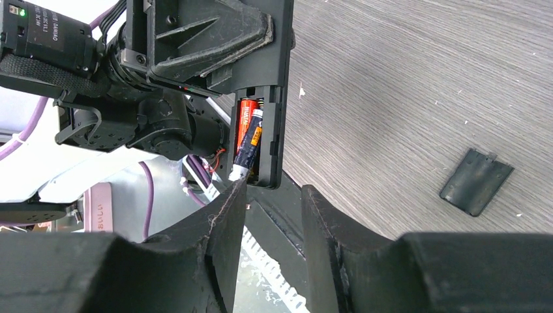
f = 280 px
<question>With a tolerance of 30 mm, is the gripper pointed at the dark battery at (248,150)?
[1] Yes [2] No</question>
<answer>[1]</answer>
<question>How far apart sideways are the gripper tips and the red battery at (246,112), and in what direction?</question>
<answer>15 mm left</answer>
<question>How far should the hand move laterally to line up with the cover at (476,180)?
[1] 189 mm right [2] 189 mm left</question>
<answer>[1]</answer>
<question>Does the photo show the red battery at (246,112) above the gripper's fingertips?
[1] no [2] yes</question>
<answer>[2]</answer>
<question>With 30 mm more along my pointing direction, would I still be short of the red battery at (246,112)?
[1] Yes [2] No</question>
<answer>[1]</answer>
